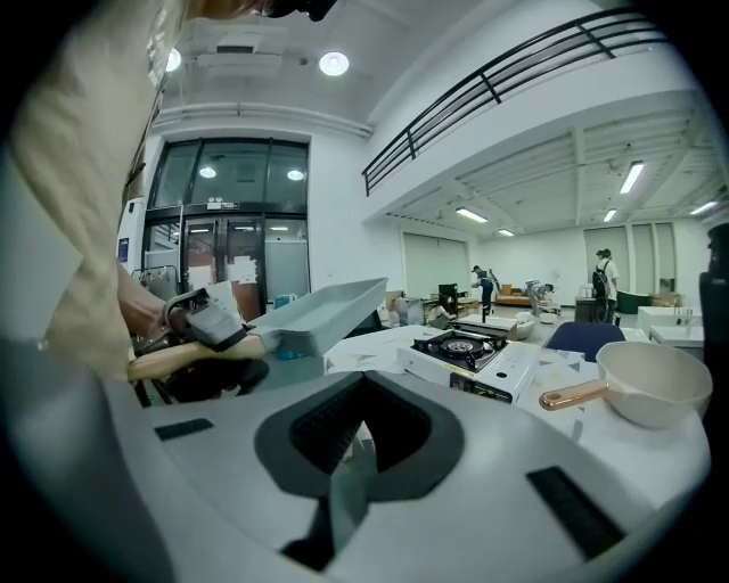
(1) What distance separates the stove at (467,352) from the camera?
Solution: Maybe 1.2 feet.
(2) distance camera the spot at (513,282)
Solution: I'd estimate 16.2 feet.
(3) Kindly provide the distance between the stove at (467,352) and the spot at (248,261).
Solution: Best guess: 11.8 feet.
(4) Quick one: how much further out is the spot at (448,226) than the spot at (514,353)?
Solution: Looks like 15.3 feet.
